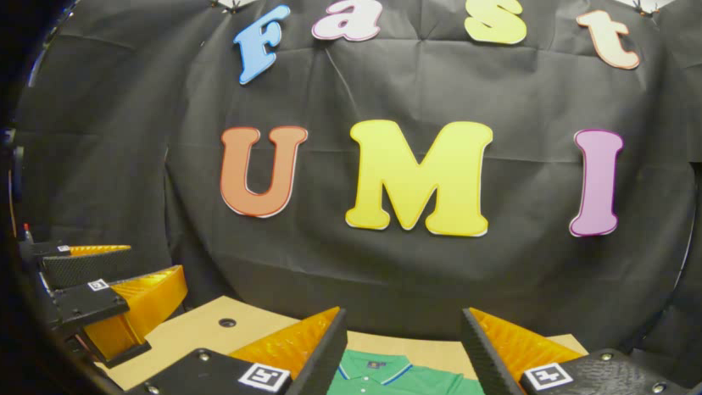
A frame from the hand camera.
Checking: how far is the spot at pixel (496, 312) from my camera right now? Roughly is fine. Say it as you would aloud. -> fifty-six centimetres
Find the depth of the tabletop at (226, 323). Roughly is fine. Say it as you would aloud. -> sixty-three centimetres
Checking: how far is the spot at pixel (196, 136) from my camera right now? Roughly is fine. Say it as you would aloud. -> eighty-five centimetres
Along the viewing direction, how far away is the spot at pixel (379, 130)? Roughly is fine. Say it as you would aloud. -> sixty-seven centimetres
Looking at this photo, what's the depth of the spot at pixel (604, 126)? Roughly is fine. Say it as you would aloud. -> forty-five centimetres
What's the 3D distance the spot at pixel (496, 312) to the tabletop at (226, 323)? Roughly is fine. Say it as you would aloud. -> seventy-two centimetres
